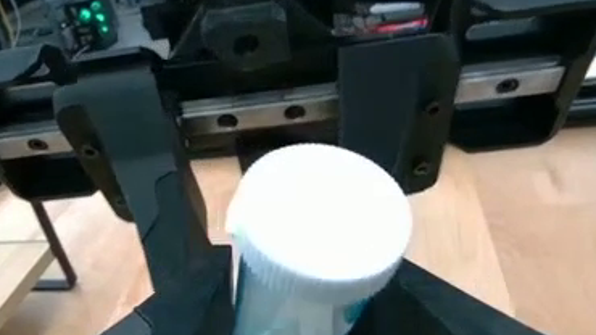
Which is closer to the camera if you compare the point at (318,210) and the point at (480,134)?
point at (318,210)
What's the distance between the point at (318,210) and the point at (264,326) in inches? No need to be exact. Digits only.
1
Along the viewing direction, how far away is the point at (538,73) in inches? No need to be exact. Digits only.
6
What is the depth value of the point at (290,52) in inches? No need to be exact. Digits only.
6
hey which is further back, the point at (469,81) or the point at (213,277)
point at (469,81)
